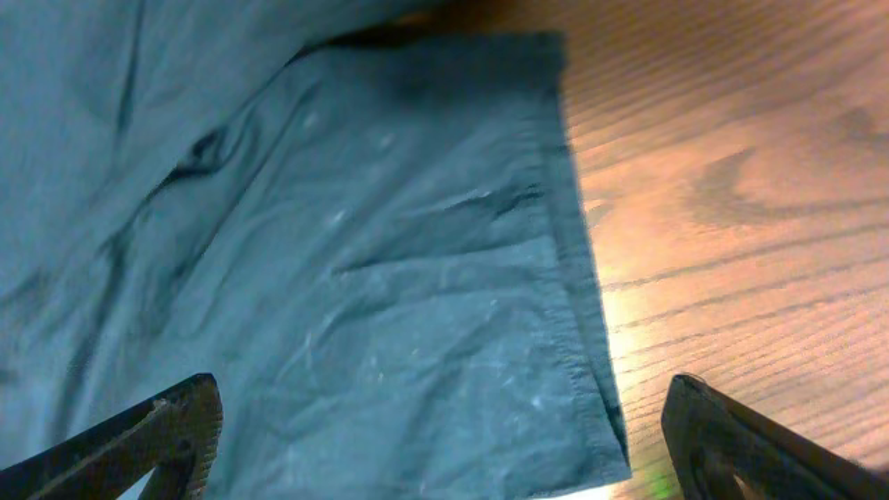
<question>Left or right of the gripper: the fabric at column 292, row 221?</question>
<answer>Left</answer>
<question>If the hand keeps moving straight where it points, how far until the fingertips are level with the fabric?</question>
<answer>171mm</answer>
